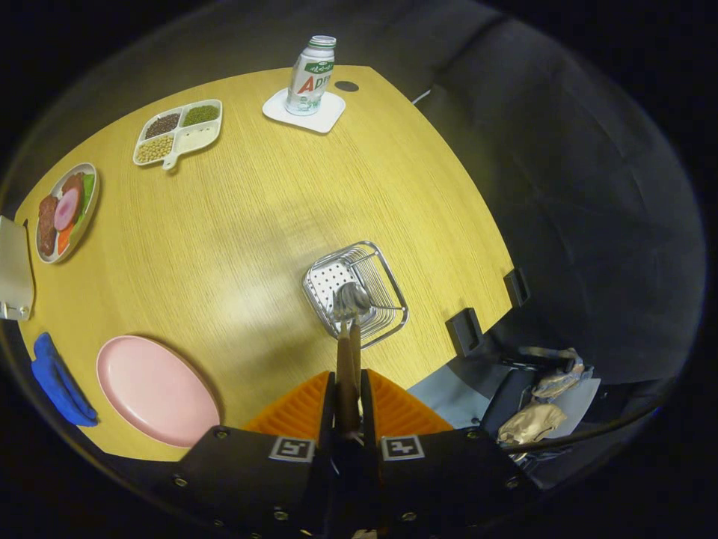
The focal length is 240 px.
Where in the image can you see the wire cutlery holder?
(327, 280)

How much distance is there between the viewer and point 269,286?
307 millimetres

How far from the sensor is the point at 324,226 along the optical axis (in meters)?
0.349

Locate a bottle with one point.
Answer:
(312, 75)

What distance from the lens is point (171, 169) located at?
0.278 metres

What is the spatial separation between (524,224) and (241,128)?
820 mm

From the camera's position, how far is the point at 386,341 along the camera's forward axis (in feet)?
1.142

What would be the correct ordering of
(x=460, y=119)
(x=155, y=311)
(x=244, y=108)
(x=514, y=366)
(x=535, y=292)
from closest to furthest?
(x=155, y=311)
(x=244, y=108)
(x=460, y=119)
(x=535, y=292)
(x=514, y=366)

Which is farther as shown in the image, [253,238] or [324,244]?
[324,244]

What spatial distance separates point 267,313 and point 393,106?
22.57 inches

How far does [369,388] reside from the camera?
0.114 metres

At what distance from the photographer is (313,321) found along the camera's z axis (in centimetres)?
31.9

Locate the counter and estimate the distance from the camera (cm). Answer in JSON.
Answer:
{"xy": [286, 202], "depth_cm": 33.5}

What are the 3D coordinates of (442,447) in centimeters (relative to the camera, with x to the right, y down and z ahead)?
(2.9, 6.8, 5.8)

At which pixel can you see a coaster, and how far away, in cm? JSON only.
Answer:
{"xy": [304, 112], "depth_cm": 35.8}

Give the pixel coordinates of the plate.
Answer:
(155,389)

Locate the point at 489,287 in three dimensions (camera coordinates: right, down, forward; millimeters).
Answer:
(262, 39, 443)

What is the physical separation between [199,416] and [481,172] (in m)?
0.957

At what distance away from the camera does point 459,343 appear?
0.373 metres

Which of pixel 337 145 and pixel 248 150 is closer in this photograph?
pixel 248 150

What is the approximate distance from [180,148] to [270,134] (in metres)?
0.161

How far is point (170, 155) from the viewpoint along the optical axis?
0.866 ft
